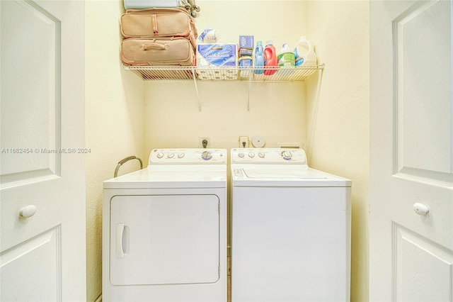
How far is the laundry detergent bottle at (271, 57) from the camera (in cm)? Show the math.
Endpoints: (270, 43), (270, 75)
Physical span ~ 25.7 cm
Span in pixels = 75 - 43 = 32 px
Focal length ~ 190 px
Distance = focal length * physical span / span in pixels = 190 * 25.7 / 32 = 152.6 cm
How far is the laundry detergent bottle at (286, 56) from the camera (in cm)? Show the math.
Endpoints: (285, 43), (285, 66)
Physical span ~ 18.3 cm
Span in pixels = 66 - 43 = 23 px
Distance = focal length * physical span / span in pixels = 190 * 18.3 / 23 = 151.2 cm
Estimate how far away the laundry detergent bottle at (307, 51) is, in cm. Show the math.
Endpoints: (304, 36), (304, 66)
Physical span ~ 23.9 cm
Span in pixels = 66 - 36 = 30 px
Distance = focal length * physical span / span in pixels = 190 * 23.9 / 30 = 151.4 cm
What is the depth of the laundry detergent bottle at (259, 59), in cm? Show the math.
Endpoints: (259, 40), (259, 74)
Physical span ~ 26.8 cm
Span in pixels = 74 - 40 = 34 px
Distance = focal length * physical span / span in pixels = 190 * 26.8 / 34 = 149.8 cm
